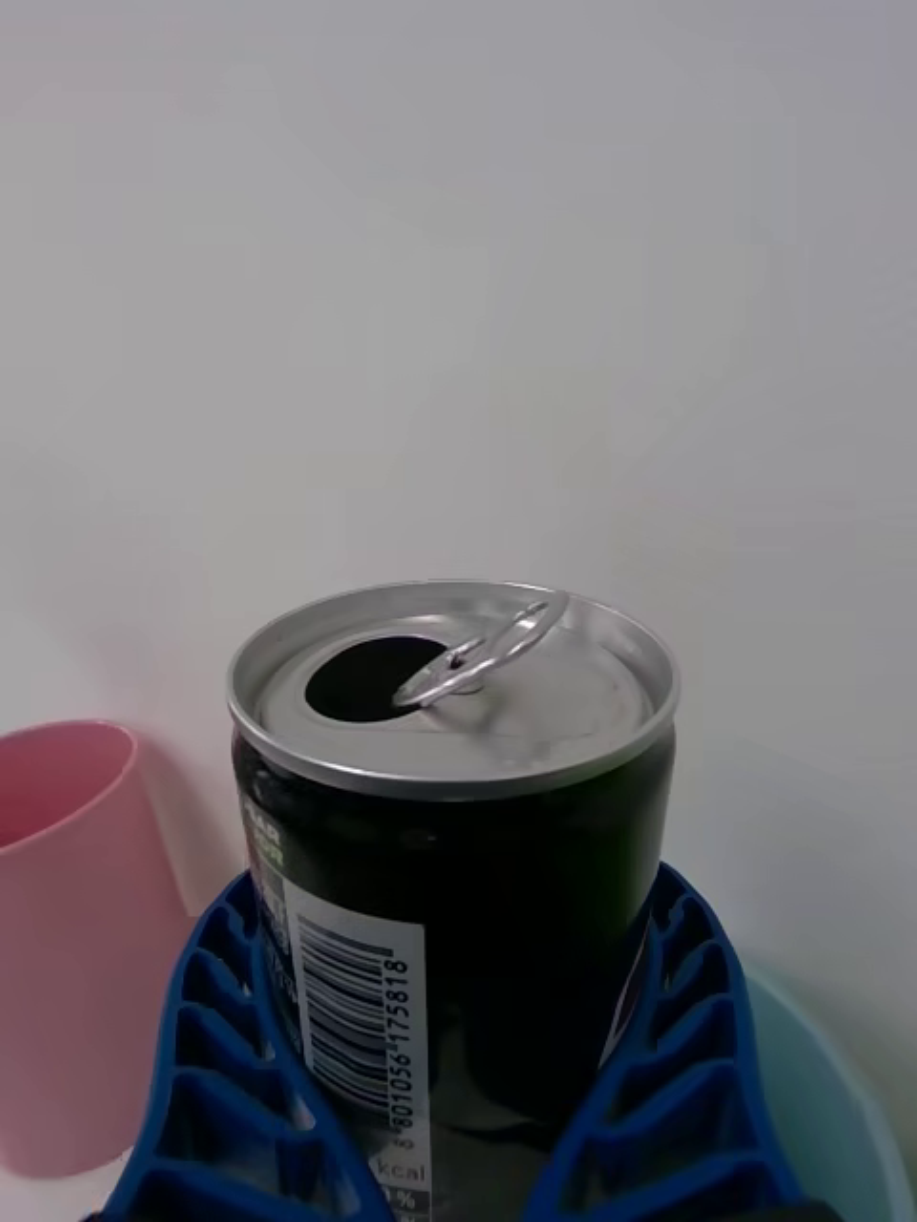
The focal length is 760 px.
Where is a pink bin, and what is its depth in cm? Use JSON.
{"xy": [67, 936], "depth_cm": 40.3}
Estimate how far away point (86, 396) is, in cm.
36.9
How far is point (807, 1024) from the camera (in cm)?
21.2
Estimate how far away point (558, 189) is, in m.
0.194
